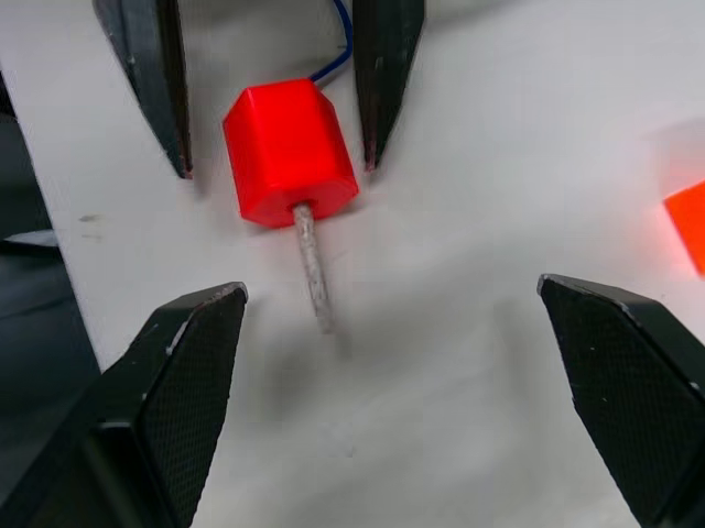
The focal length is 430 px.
(1) What's the distance from my viewpoint to point x=387, y=95?
(a) 58 millimetres
(b) 113 millimetres
Solution: b
(2) What's the distance to point x=376, y=461 from the camera position?
(a) 69 millimetres
(b) 115 millimetres
(c) 41 millimetres
Solution: b
(3) Tell me which of point x=703, y=369 and point x=147, y=64 is more distant from the lens.
(a) point x=147, y=64
(b) point x=703, y=369
Solution: a
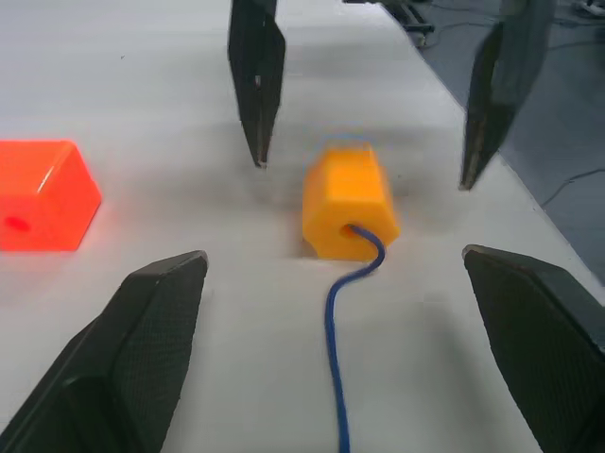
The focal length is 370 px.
(4) What's the distance from my viewpoint to point x=264, y=231?
(a) 140 millimetres
(b) 83 millimetres
Solution: a
(5) What's the distance to point x=517, y=182 from the camera position?
(a) 94 millimetres
(b) 161 millimetres
Solution: b
(6) Tell me which of point x=286, y=409 and point x=240, y=244 is more distant from the lens.
(a) point x=286, y=409
(b) point x=240, y=244
Solution: b
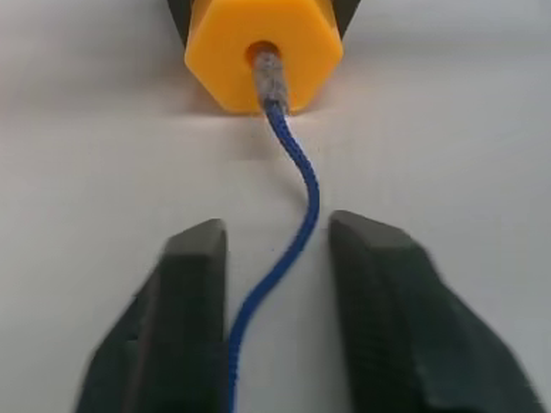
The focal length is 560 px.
(7) What's the distance from my viewpoint to the yellow block @ x=264, y=41?
(a) 58 millimetres
(b) 107 millimetres
Solution: b
(8) What's the distance to point x=300, y=100 from the camera position?
(a) 120 millimetres
(b) 360 millimetres
(c) 624 millimetres
(d) 208 millimetres
Solution: a
